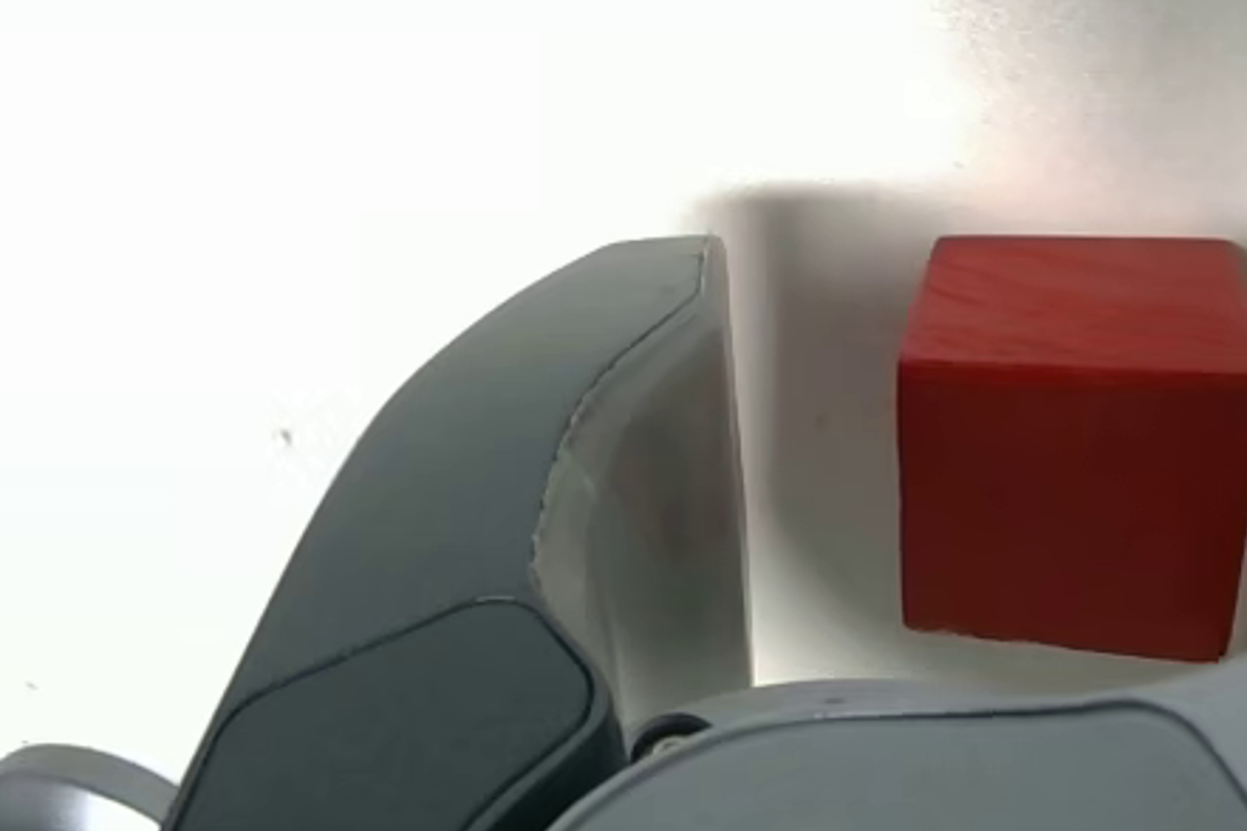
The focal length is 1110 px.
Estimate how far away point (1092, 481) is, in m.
0.124
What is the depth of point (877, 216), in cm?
16.2
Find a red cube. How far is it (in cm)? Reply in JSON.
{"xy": [1075, 374], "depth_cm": 12.0}
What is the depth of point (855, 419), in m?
0.179
